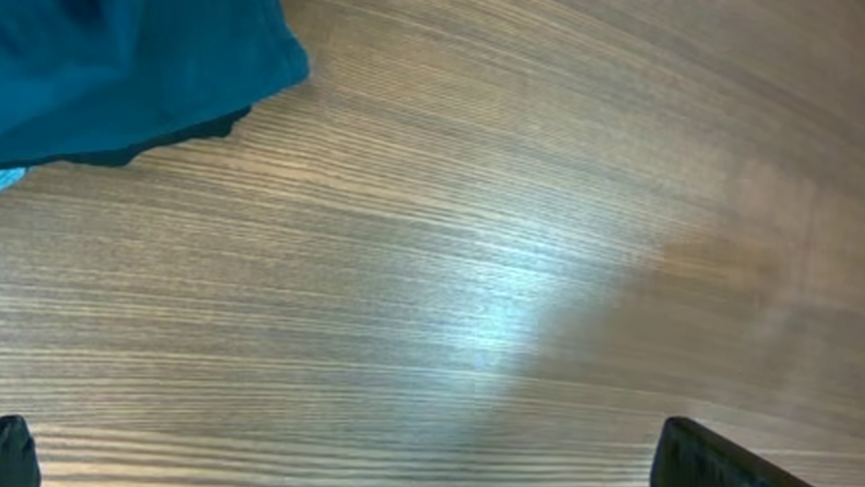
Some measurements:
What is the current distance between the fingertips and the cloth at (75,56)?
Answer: Around 15.2 cm, I'd say.
